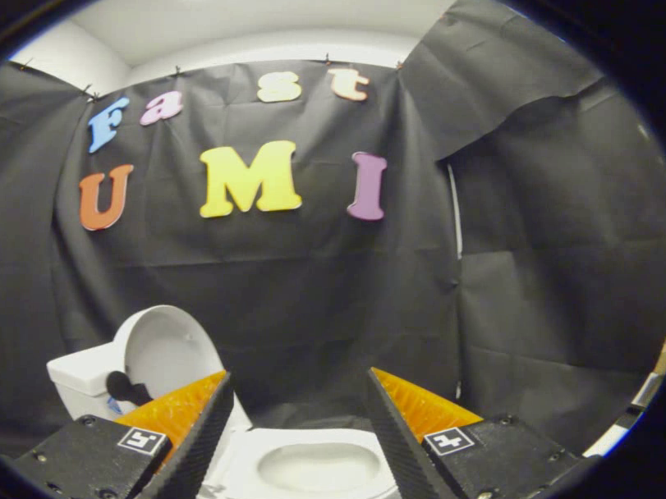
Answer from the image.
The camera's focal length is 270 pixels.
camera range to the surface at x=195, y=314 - 946 millimeters
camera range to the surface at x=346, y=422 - 985 millimeters
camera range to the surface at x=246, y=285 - 993 millimeters
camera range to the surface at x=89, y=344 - 751 millimeters
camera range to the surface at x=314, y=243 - 1037 millimeters
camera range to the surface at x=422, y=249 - 1037 millimeters
